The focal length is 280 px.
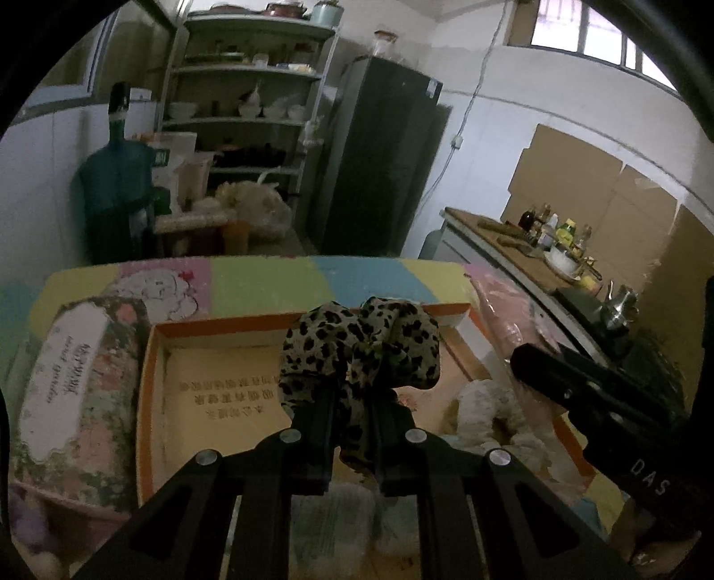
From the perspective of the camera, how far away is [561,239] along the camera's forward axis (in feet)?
3.264

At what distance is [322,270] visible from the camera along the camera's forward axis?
329mm

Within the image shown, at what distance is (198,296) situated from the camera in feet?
0.782

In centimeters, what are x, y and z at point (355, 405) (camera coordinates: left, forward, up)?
(0.0, 9.9, -3.6)

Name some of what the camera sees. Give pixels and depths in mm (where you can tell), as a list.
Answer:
- dark fridge (383, 156): 1607 mm
- floral tissue pack (75, 393)
- leopard-print scrunchie (361, 348): 106 mm
- water jug (116, 178)
- white fluffy scrunchie (491, 415): 185 mm
- orange-rimmed cardboard box (151, 379): 134 mm

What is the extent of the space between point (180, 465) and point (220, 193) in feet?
4.288

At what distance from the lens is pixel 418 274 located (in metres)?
0.380

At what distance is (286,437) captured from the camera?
0.076 meters

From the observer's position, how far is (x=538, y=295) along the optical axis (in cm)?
72.5

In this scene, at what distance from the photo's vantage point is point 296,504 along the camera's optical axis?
0.104m

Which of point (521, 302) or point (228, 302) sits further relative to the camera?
point (228, 302)

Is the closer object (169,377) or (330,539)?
(330,539)

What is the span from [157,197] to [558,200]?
1.782m

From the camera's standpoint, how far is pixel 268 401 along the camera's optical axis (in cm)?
17.3

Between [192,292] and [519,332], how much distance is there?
10.90 inches

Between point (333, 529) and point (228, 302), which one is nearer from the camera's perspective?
point (333, 529)

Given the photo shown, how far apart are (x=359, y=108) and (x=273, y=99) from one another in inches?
24.67

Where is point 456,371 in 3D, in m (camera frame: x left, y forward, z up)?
(-0.095, 0.240, -0.057)
